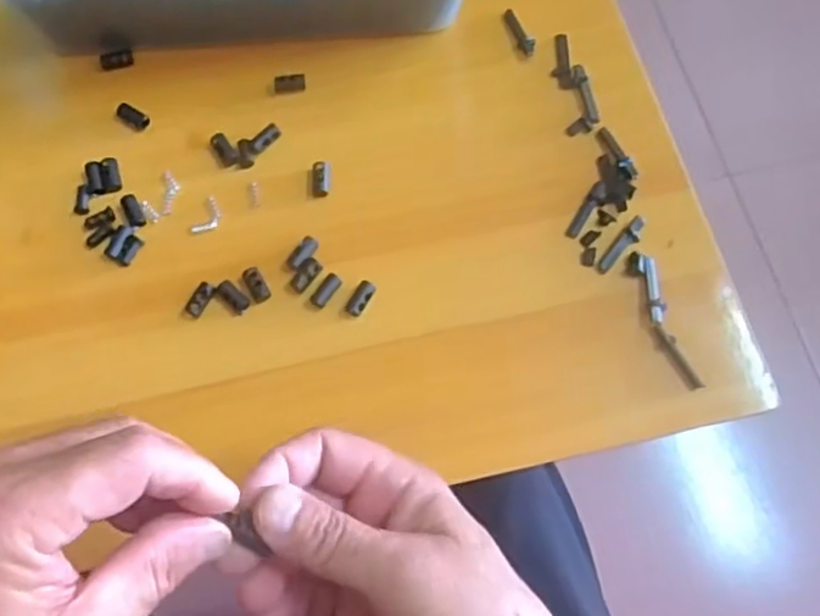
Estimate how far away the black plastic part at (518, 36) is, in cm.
44.7
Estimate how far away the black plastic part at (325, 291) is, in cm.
40.2
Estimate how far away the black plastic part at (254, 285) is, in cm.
40.9
